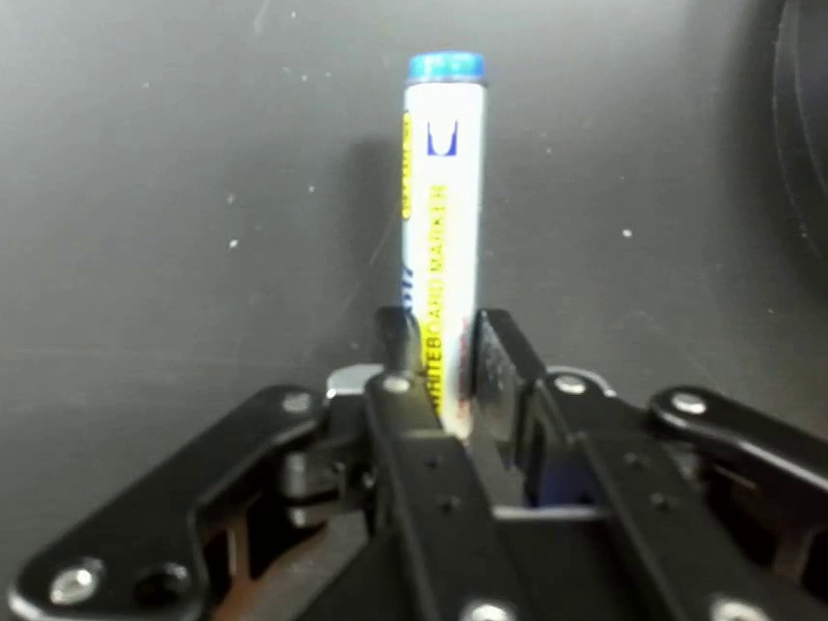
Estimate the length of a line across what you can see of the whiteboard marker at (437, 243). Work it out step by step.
Actual size ≈ 1.8 cm
Opposite edges: (402, 242), (479, 245)
Size in pixels = √((479 - 402)² + (245 - 242)²) = 77 px
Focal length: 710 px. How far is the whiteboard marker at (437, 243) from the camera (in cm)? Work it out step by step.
Depth = focal length · actual size / size in pixels = 710 · 1.8 / 77 = 16.6 cm
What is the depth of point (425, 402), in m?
0.123
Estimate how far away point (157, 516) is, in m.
0.093
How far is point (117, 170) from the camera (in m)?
0.206
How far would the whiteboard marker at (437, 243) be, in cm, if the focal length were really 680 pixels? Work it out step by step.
Depth = focal length · actual size / size in pixels = 680 · 1.8 / 77 = 15.9 cm
